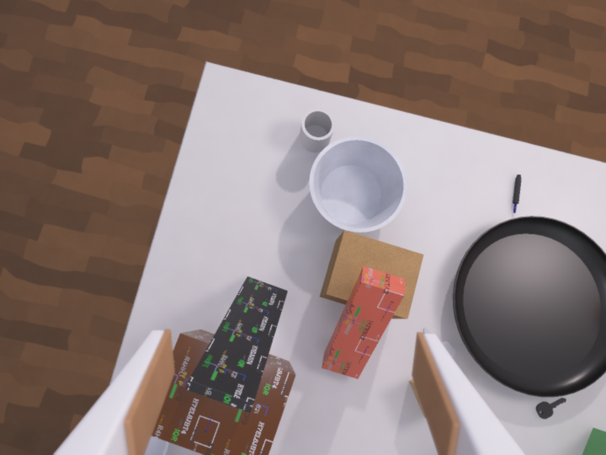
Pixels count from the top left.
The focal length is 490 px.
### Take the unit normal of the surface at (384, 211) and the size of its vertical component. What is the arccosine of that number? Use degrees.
approx. 74°

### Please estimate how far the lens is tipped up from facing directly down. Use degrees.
approx. 11°

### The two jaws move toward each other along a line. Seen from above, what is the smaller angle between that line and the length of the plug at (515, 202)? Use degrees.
approx. 80°

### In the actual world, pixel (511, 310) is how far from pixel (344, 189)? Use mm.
approx. 275 millimeters

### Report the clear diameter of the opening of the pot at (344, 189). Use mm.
approx. 115 millimeters

